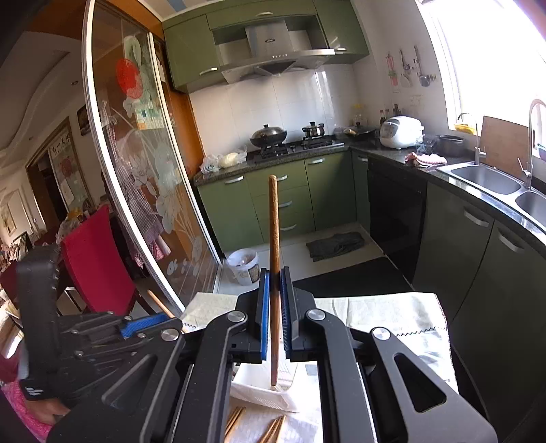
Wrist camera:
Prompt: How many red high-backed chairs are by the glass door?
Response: There is one red high-backed chair by the glass door.

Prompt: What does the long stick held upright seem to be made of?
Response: Wood.

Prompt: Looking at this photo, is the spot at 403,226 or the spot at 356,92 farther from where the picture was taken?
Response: The spot at 356,92.

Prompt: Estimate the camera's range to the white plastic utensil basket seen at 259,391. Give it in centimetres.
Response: About 16.3 cm.

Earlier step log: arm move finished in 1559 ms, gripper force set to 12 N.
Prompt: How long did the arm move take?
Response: The arm move took 1559 ms.

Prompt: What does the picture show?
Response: A black gripper holds a thin wooden stick upright over a white container on a table, in a kitchen with green cabinets, a stove and a sink.

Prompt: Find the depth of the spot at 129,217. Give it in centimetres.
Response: About 72.0 cm.

